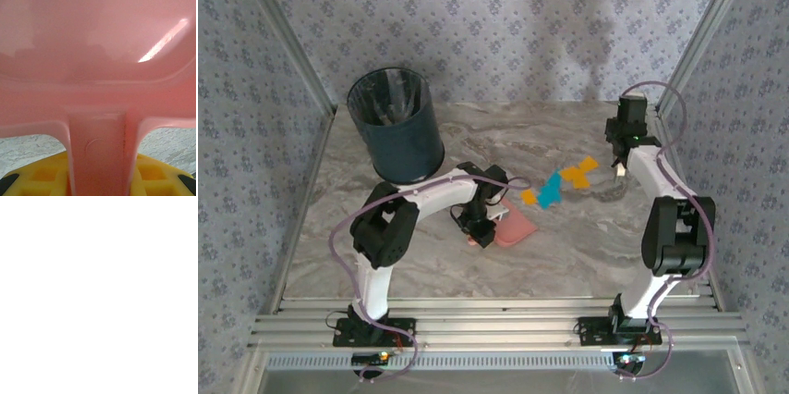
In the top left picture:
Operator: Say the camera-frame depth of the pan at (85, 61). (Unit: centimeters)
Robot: 7.9 centimeters
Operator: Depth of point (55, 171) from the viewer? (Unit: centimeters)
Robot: 6.8 centimeters
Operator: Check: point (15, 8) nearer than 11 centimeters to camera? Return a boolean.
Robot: true
